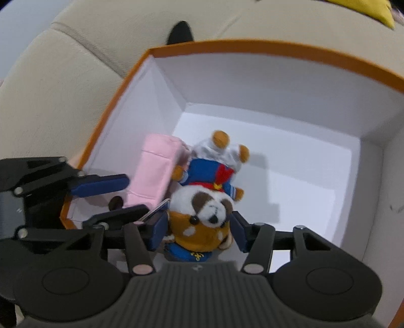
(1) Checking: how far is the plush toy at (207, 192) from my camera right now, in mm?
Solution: That's 131 millimetres.
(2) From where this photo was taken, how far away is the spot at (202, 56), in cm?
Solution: About 15.4 centimetres from the camera.
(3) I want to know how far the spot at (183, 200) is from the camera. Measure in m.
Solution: Close to 0.130 metres.
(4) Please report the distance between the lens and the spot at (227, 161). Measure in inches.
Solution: I'd say 6.3 inches.
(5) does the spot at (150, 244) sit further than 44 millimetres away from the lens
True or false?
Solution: True.
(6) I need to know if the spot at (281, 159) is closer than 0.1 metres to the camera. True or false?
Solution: False.
